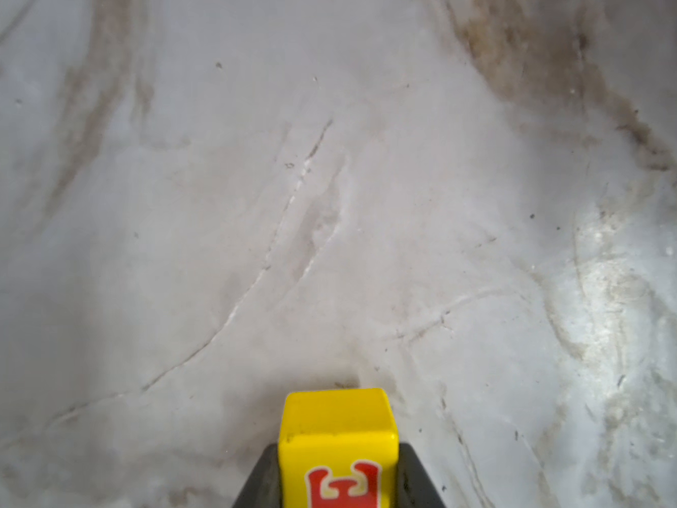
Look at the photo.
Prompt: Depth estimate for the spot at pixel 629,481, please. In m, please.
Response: Around 0.104m.

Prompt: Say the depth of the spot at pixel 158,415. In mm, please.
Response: Around 107mm.

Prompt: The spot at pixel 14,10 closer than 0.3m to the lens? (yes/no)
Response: Yes.

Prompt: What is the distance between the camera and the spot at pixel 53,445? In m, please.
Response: Around 0.108m.

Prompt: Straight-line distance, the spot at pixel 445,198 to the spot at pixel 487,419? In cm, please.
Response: Around 6.6cm.

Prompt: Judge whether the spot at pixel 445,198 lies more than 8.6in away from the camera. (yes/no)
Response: No.

